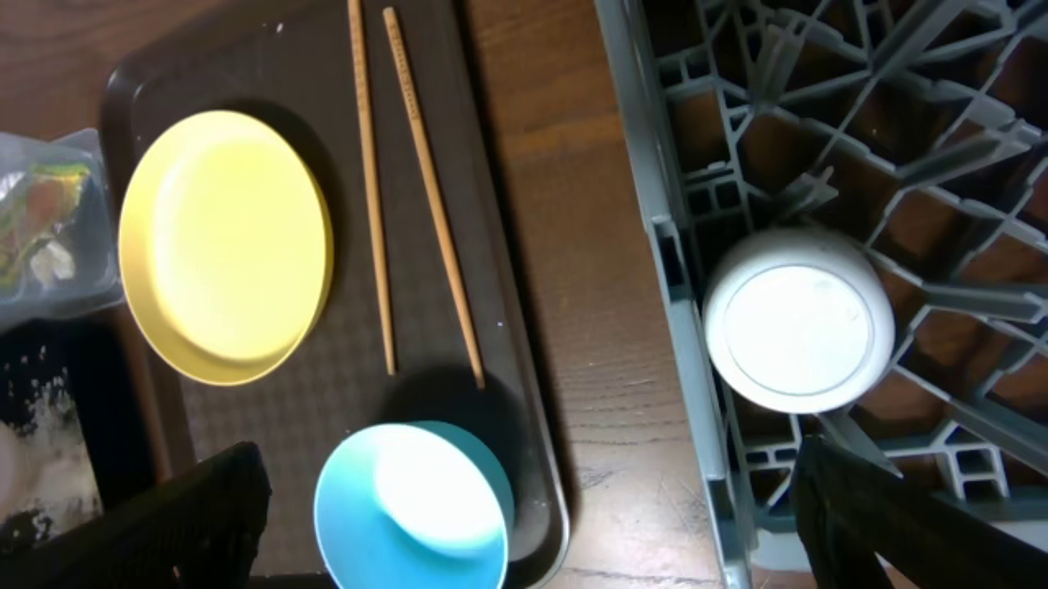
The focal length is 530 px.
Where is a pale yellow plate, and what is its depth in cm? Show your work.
Pixel: (223, 215)
Edge pixels: (225, 112), (225, 383)
Span in pixels = 383 − 112 = 271 px
Physical span ≈ 18.4 cm
Depth = focal length × physical span ÷ span in pixels = 530 × 18.4 ÷ 271 = 36.0 cm
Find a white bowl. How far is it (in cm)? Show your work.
Pixel: (798, 321)
Edge pixels: (799, 229), (799, 411)
Span in pixels = 411 − 229 = 182 px
Physical span ≈ 6.1 cm
Depth = focal length × physical span ÷ span in pixels = 530 × 6.1 ÷ 182 = 17.8 cm
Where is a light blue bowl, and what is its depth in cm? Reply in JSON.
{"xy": [413, 501], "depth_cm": 33.8}
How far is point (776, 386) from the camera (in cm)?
17.7
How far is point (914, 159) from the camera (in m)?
0.238
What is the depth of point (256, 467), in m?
0.093
